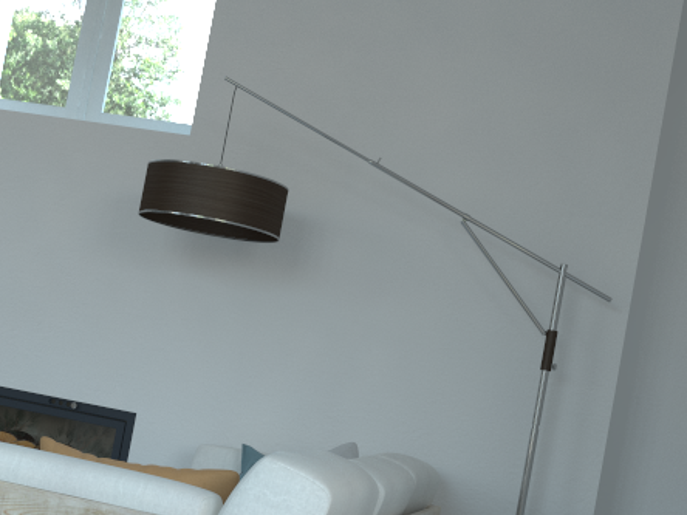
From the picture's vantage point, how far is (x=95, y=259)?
16.3 ft

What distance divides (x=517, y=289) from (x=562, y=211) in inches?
11.9

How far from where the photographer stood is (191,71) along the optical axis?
17.5 feet

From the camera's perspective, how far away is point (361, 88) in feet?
16.0

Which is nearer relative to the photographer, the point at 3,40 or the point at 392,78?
the point at 392,78

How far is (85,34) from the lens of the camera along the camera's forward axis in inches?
214

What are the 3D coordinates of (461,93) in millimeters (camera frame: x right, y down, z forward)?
(403, -563, 4818)

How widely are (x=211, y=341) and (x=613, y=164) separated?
1.50 meters

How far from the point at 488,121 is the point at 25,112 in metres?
1.87

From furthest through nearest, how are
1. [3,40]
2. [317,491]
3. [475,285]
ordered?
[3,40], [475,285], [317,491]

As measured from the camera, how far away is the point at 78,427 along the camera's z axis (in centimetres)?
490

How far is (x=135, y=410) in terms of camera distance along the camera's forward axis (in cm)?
485

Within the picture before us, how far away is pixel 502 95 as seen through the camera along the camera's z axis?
4.79 meters

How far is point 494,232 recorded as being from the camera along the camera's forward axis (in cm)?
452

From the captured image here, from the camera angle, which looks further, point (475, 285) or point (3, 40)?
point (3, 40)

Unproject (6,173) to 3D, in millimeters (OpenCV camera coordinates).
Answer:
(-1258, -314, 5064)

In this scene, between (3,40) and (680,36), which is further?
(3,40)

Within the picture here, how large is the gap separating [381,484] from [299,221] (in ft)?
5.90

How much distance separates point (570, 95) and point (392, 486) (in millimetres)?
1916

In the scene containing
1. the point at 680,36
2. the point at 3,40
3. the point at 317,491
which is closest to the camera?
the point at 317,491

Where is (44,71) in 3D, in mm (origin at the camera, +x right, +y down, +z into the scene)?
(-1196, -743, 5438)

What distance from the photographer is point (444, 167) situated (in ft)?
15.7

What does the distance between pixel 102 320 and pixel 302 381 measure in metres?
0.77
